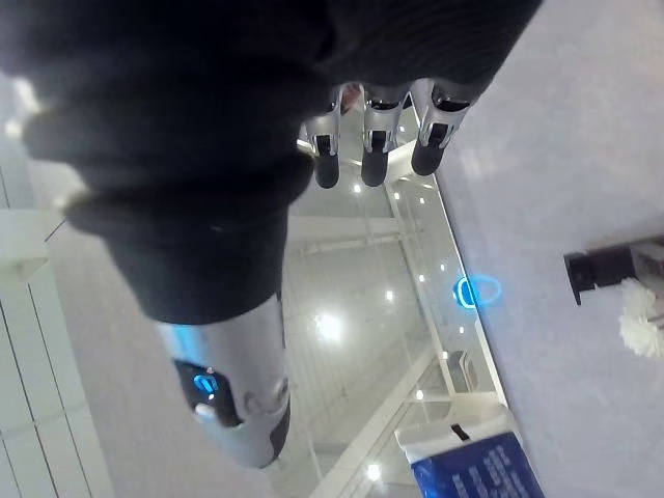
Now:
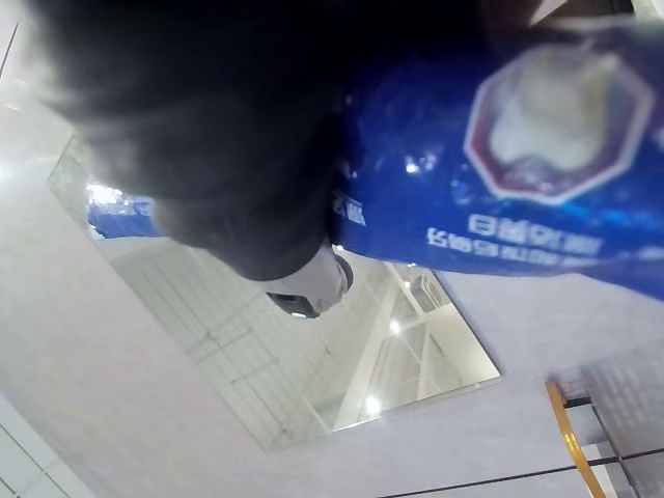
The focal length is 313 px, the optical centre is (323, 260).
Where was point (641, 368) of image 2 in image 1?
out of view
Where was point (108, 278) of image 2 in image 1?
hidden
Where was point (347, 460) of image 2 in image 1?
out of view
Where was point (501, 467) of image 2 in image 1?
out of view
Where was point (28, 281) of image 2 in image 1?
hidden
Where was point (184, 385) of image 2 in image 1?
hidden
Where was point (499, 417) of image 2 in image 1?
out of view
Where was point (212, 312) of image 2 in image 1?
hidden
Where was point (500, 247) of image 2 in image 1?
out of view
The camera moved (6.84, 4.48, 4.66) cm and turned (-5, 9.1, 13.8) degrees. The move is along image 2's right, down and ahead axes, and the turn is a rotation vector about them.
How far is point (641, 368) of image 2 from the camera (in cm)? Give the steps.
Match in image 1: out of view, so can't triangulate
Depth ≈ 42.6 cm
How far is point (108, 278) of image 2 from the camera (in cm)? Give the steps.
Match in image 1: hidden, so can't triangulate
Depth ≈ 72.9 cm
